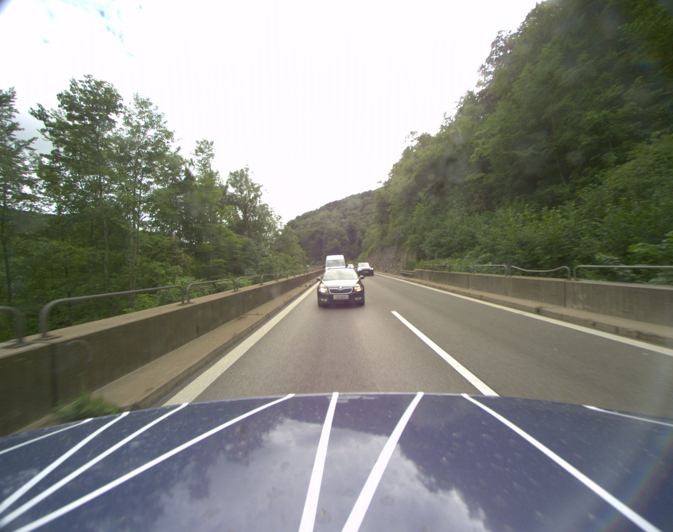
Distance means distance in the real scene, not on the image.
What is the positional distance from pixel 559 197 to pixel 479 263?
800 centimetres

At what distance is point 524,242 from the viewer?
39.8 feet

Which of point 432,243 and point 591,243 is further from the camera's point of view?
point 432,243

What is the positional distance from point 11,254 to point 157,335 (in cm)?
3257

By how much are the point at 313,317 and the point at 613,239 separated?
11505 millimetres

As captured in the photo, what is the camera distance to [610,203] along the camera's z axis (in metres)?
10.1

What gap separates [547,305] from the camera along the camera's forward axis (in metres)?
7.28

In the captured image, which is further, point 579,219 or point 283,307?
point 579,219

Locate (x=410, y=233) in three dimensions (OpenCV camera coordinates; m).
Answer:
(7.85, -3.47, 26.69)

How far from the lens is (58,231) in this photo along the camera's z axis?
2327cm

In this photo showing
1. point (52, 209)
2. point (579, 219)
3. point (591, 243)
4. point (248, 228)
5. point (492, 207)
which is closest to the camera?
point (591, 243)

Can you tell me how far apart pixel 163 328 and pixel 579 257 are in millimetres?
15132

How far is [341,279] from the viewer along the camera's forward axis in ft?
40.3

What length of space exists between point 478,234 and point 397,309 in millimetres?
11040

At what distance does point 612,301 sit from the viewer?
18.1 ft

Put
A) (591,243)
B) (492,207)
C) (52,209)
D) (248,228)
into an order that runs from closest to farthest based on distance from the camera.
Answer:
(591,243) → (492,207) → (52,209) → (248,228)

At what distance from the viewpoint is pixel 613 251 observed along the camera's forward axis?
896 centimetres

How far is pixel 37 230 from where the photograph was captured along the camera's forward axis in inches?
890

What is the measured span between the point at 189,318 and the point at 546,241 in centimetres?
1440

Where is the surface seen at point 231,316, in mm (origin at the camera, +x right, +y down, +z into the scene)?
(-2826, 1358, 6701)

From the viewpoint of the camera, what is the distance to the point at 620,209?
10.2 meters

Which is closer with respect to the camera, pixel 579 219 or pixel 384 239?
pixel 579 219

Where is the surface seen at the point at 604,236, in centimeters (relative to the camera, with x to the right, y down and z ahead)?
(1024, -112, 963)
